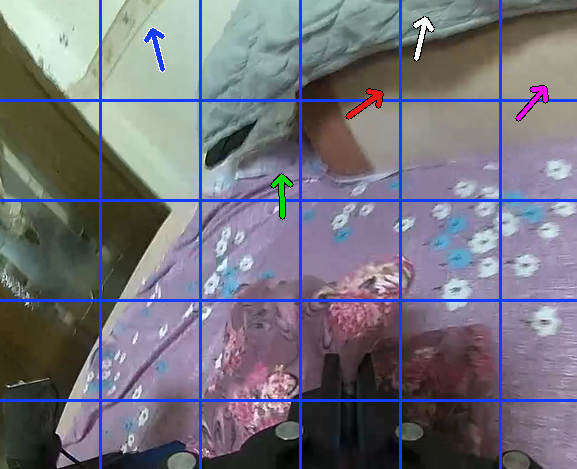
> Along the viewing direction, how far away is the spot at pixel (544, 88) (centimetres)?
26.4
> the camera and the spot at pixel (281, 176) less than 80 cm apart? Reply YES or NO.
YES
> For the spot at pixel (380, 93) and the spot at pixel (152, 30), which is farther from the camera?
spot at pixel (152, 30)
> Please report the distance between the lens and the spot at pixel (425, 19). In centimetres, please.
25.5
